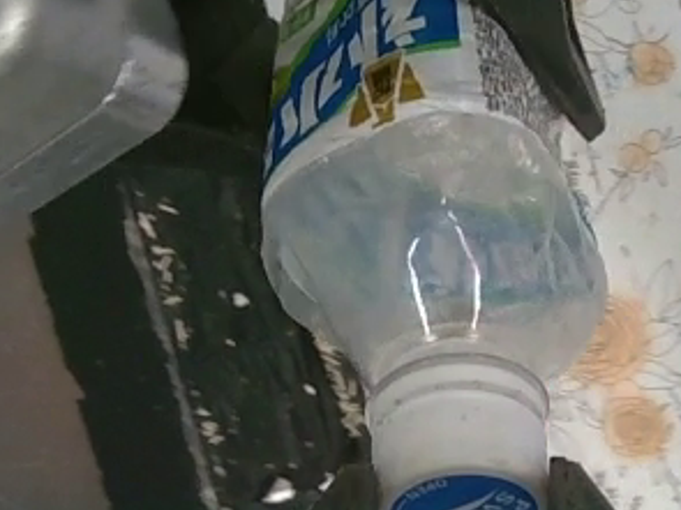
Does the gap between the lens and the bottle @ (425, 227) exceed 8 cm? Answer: Yes
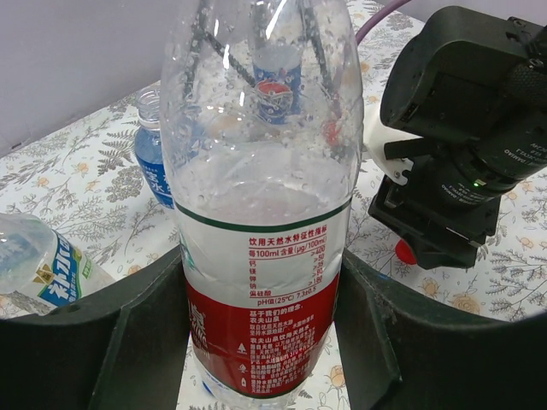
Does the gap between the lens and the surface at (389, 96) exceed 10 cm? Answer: Yes
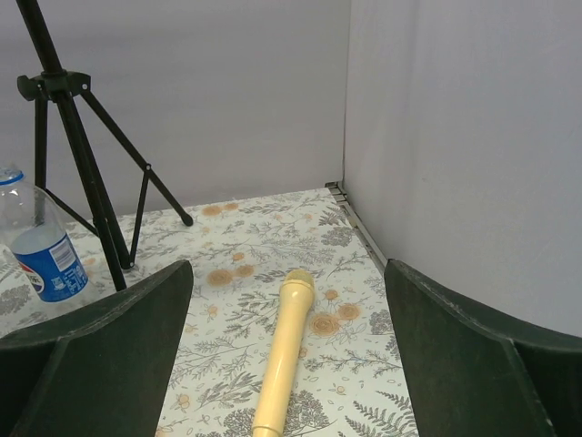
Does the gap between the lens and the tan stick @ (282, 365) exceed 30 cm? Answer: Yes
